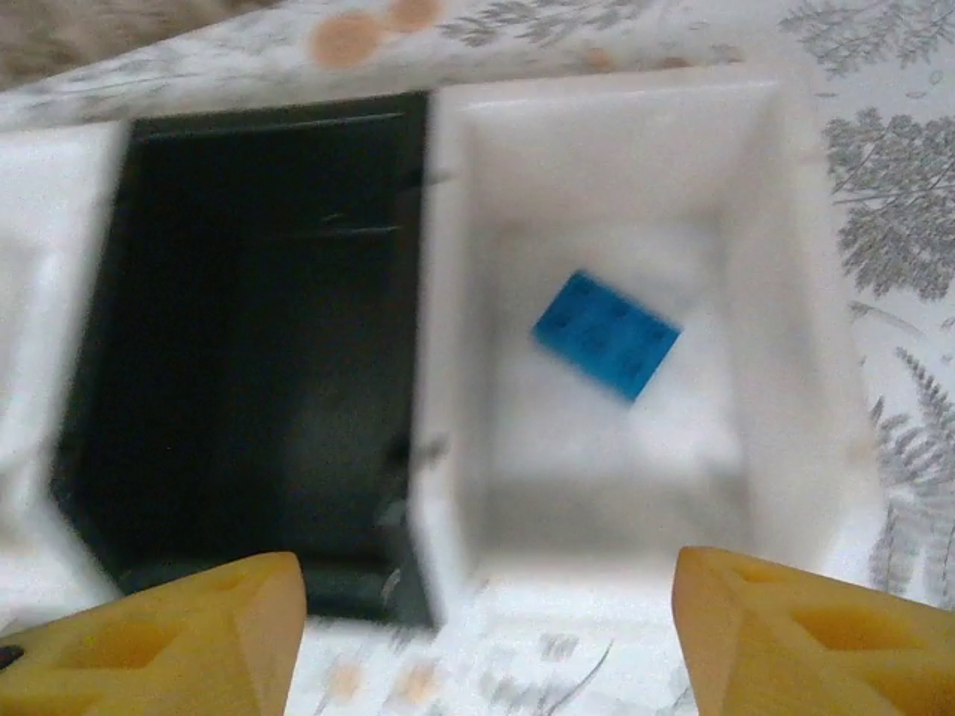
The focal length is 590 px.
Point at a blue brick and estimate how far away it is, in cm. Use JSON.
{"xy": [599, 328], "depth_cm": 22.5}
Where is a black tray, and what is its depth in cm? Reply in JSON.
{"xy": [236, 425], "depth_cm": 25.7}
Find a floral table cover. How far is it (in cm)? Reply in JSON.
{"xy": [876, 58], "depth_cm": 26.3}
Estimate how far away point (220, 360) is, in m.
0.260
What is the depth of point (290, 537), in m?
0.241
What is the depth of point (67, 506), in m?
0.186
